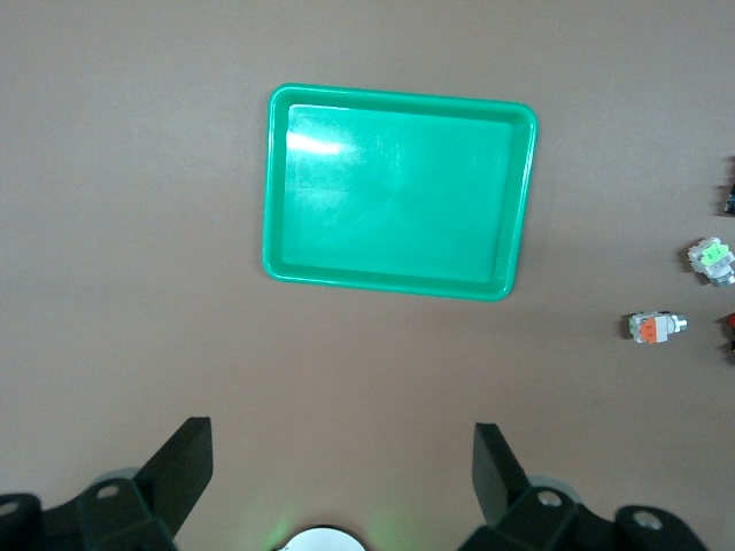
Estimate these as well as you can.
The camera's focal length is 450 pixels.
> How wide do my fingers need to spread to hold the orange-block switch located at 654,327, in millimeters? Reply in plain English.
The width of the orange-block switch located at 654,327 is 40 mm.
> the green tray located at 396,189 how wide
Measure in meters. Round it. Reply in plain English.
The green tray located at 396,189 measures 0.34 m across.
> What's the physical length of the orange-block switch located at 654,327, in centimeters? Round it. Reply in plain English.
The span of the orange-block switch located at 654,327 along its longest direction is 7 cm.
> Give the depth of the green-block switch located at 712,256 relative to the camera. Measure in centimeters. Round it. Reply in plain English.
The green-block switch located at 712,256 has a depth from the camera of 57 cm.
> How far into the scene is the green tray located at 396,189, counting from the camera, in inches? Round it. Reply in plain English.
The distance between the lens and the green tray located at 396,189 is 23 in.
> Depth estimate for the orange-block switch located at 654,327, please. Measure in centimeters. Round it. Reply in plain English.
The orange-block switch located at 654,327 has a depth from the camera of 59 cm.
